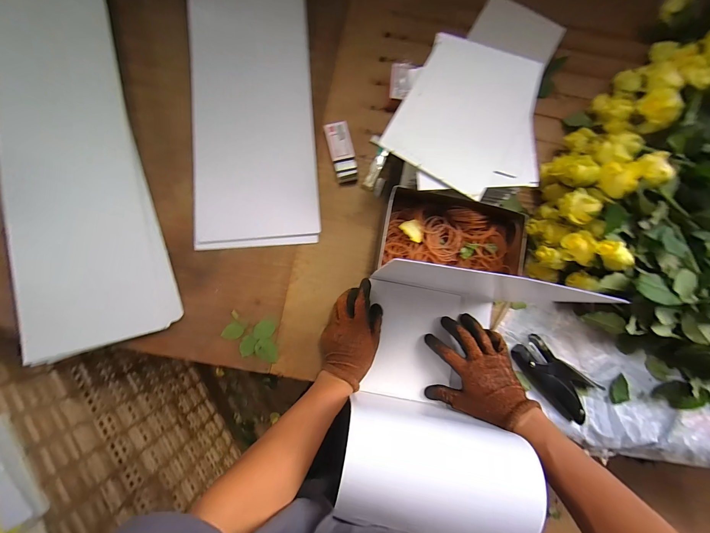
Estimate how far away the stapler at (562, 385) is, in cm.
49.7
